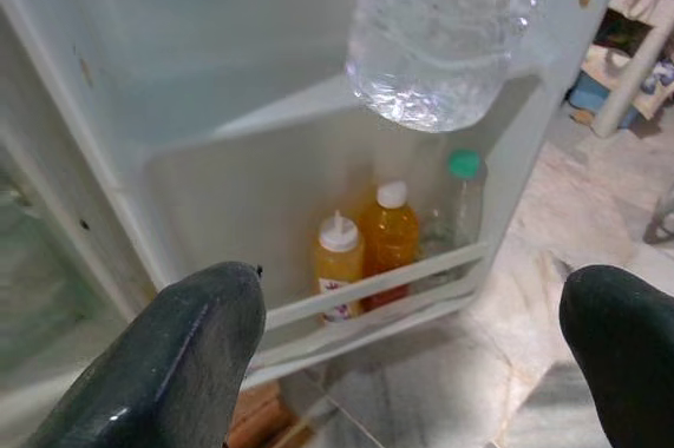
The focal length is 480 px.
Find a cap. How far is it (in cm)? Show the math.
Pixel: (339, 234)
Endpoints: (324, 220), (352, 247)
Span in pixels = √((352 − 324)² + (247 − 220)²) = 39 px
True span ≈ 4.0 cm
Depth = focal length × true span / span in pixels = 480 × 4.0 / 39 = 49.2 cm
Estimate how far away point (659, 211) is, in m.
1.18
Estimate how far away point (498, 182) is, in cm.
51.8
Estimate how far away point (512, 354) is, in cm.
94.3
